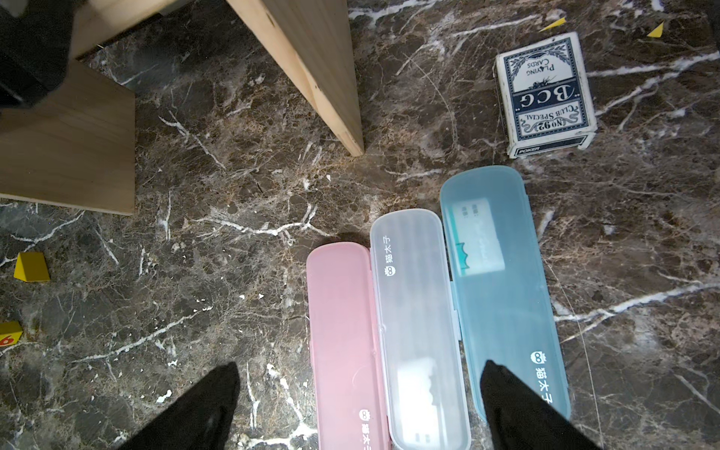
Please find the distance between the light blue case @ [501, 299] and the gripper's fingertips. Round it.

18 centimetres

